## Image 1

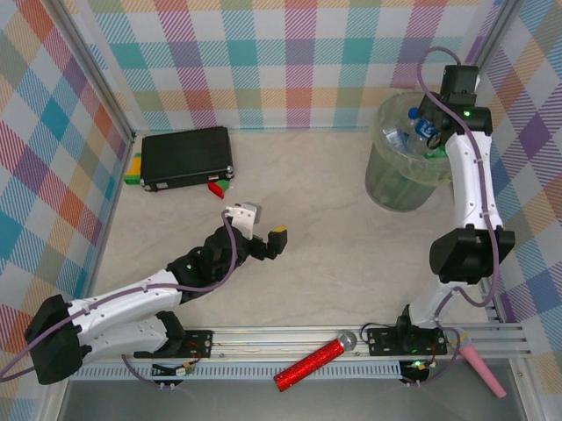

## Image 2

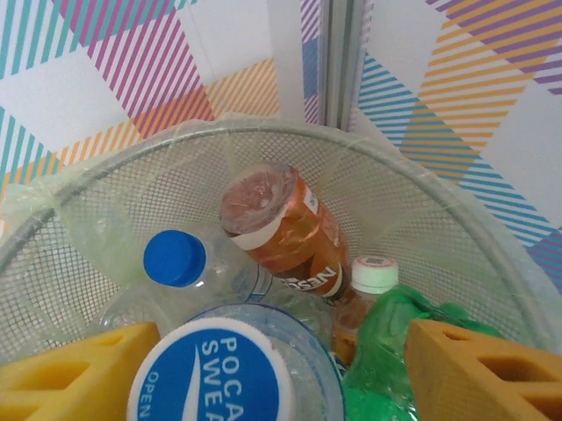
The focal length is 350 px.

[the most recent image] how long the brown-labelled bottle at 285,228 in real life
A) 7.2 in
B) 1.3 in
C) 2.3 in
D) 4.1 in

D

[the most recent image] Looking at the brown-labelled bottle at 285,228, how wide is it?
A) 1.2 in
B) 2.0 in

B

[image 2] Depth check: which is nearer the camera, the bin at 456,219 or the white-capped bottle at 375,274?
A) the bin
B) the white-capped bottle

A

